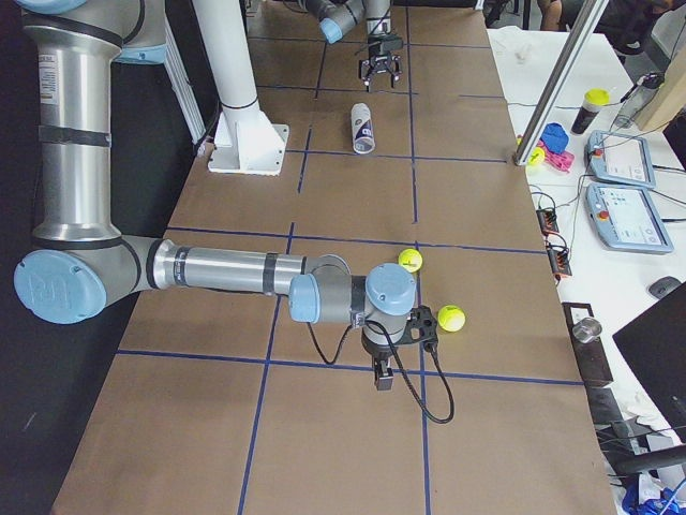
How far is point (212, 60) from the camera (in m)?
1.17
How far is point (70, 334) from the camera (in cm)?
98.5
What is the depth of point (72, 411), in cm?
103.3
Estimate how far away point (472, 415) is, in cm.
94.7
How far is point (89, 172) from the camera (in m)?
0.57
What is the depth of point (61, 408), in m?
0.99
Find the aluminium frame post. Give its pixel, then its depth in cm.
(556, 87), 117.9 cm
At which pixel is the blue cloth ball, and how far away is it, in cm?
(554, 136), 166.2 cm
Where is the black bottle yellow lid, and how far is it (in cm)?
(595, 99), 155.9 cm
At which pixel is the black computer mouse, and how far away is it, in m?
(659, 287), 1.255 m
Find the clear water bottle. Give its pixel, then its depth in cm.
(642, 94), 165.1 cm
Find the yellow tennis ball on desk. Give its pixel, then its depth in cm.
(538, 155), 154.6 cm
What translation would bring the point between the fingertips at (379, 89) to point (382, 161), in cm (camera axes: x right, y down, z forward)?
1.7, 22.6, 9.3
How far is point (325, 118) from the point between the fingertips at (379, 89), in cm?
30.3
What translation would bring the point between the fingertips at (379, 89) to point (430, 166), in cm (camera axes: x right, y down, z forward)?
19.1, 24.9, 7.8
